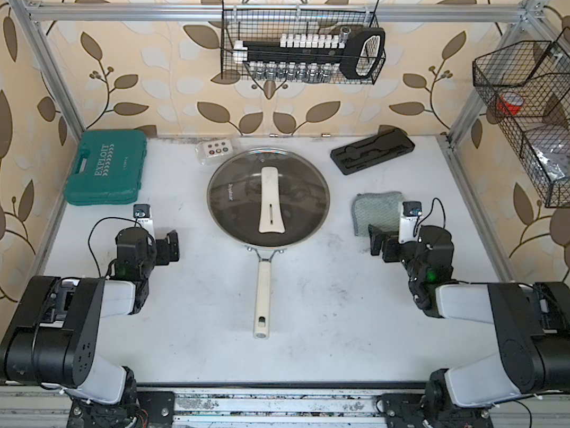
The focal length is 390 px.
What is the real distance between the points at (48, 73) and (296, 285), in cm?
85.5
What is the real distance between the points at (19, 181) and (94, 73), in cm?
35.3
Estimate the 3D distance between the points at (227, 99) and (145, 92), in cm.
24.0
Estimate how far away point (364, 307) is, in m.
0.890
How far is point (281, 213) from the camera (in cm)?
88.5
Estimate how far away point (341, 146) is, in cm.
117.8
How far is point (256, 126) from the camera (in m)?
1.236
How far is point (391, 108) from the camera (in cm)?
117.6
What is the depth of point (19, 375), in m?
0.444
